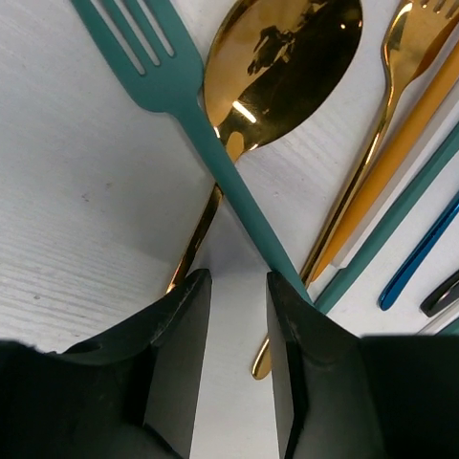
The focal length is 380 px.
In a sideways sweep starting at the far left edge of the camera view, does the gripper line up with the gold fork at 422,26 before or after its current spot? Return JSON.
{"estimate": "after"}

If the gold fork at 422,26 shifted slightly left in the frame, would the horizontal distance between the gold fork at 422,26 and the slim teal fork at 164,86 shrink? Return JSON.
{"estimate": "yes"}

